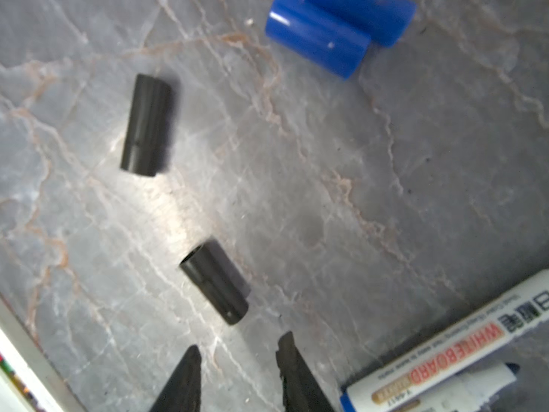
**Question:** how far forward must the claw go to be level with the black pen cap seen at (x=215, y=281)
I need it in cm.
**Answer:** 2.2 centimetres

